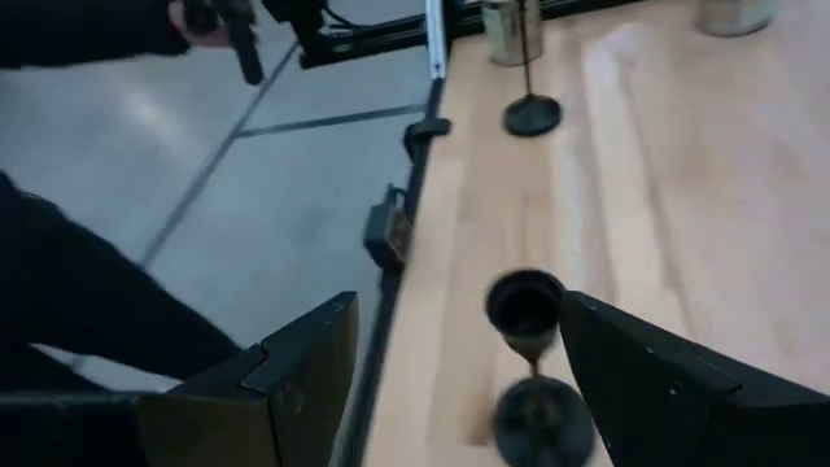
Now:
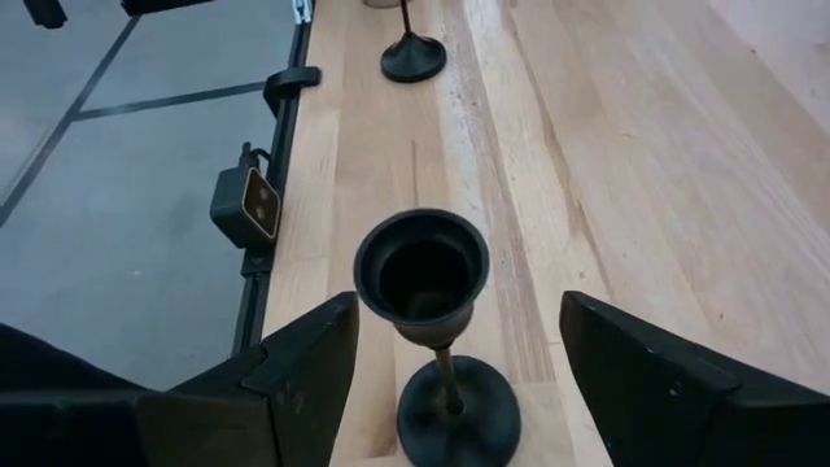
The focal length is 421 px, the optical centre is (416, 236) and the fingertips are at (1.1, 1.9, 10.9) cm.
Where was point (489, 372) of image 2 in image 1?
[571, 393]
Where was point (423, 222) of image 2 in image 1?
[529, 275]
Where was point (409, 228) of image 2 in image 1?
[520, 278]
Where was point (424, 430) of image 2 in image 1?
[514, 430]
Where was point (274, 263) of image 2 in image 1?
[401, 283]
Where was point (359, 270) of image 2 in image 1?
[487, 302]
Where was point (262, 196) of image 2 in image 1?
[400, 228]
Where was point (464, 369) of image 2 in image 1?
[552, 387]
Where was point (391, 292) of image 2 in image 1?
[505, 317]
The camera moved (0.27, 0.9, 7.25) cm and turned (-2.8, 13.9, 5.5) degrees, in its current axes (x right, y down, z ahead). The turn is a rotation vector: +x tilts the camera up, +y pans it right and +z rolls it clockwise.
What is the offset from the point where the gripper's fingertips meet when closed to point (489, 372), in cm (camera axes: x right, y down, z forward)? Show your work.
Same point in image 1: (571, 393)
Lens distortion: small
With the camera's turn undone = (571, 393) rotated by (2.8, -13.9, -5.5) degrees = (473, 352)
Parallax in y = 352 - 372 = -20 px
Pixels from centre = 352 - 236 = 116 px
Depth = (focal length · move down - pixels from centre · move ahead) / parallax = (421 · 0.9 - 116 · 7.25) / (-20) = (378.9 - 841) / (-20) = -462.1 / (-20) = 23.1 cm
Right of the camera = (x - centre x) · depth / focal length = (489 - 416) · 23.1 / 421 = 4.0 cm
Down from the camera = (y - centre y) · depth / focal length = (372 - 236) · 23.1 / 421 = 7.5 cm
From the fingertips = (right, down, depth) - fingertips = (4.0, 7.5, 23.1) - (1.1, 1.9, 10.9) = (2.9, 5.6, 12.2) cm
Is that point where the fingertips would close? no
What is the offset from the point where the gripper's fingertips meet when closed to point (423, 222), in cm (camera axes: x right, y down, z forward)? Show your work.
Same point in image 1: (529, 275)
Lens distortion: small
With the camera's turn undone = (529, 275) rotated by (2.8, -13.9, -5.5) degrees = (426, 247)
Parallax in y = 247 - 222 = 25 px
Pixels from centre = 247 - 236 = 11 px
Depth = (focal length · move down - pixels from centre · move ahead) / parallax = (421 · 0.9 - 11 · 7.25) / 25 = (378.9 - 79.75) / 25 = 299.15 / 25 = 12.0 cm
Right of the camera = (x - centre x) · depth / focal length = (423 - 416) · 12.0 / 421 = 0.2 cm
Down from the camera = (y - centre y) · depth / focal length = (222 - 236) · 12.0 / 421 = -0.4 cm
From the fingertips = (right, down, depth) - fingertips = (0.2, -0.4, 12.0) - (1.1, 1.9, 10.9) = (-0.9, -2.3, 1.1) cm
Is that point where the fingertips would close? no
